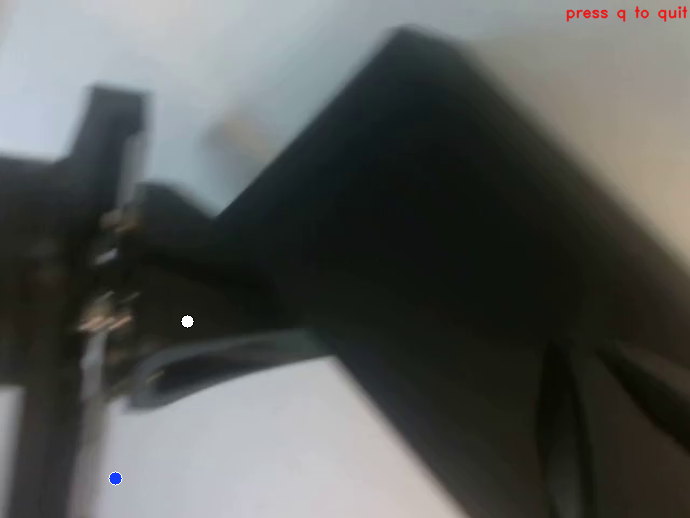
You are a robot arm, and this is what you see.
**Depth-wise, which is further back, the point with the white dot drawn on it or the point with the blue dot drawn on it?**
point with the blue dot drawn on it

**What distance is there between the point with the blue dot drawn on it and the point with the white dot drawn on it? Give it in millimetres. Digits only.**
179

